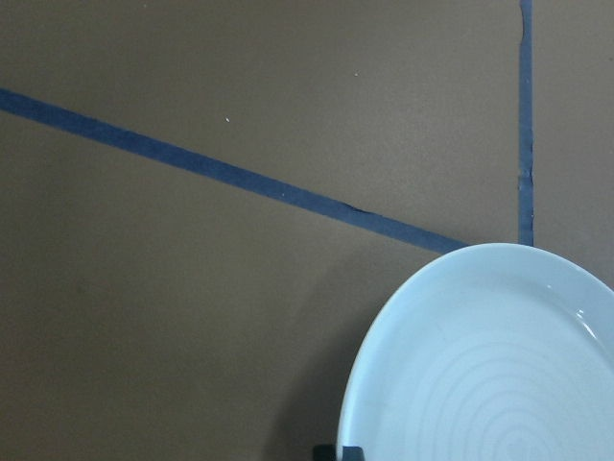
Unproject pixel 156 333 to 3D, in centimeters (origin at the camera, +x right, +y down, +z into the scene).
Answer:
(-6.0, 4.0, 17.8)

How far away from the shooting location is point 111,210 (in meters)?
0.188

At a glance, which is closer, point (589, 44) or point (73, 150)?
point (73, 150)

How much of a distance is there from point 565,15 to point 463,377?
28.0 centimetres

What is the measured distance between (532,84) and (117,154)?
25.7cm

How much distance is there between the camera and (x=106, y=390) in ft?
0.545

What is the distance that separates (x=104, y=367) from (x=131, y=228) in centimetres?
5.6

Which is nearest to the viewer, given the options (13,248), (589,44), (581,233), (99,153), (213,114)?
(13,248)

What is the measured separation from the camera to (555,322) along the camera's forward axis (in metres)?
0.226

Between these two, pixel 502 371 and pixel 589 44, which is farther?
pixel 589 44

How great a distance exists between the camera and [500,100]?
279 mm

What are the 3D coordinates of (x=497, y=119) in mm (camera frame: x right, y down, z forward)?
(116, -69, 273)

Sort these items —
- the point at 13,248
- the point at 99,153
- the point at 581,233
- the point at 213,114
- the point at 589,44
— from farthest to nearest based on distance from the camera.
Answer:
the point at 589,44, the point at 581,233, the point at 213,114, the point at 99,153, the point at 13,248

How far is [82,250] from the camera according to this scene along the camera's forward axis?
17.9 centimetres

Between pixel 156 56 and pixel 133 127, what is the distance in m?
0.040

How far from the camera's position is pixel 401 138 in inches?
9.77

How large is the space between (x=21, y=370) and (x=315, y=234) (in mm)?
129

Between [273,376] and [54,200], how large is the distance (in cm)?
11.6

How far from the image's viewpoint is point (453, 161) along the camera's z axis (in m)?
0.253

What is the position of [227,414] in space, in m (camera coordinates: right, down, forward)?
(-0.032, 0.072, 0.178)

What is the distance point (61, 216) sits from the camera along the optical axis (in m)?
0.181

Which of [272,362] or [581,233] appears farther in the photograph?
[581,233]

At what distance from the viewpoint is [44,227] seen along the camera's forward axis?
0.178 metres
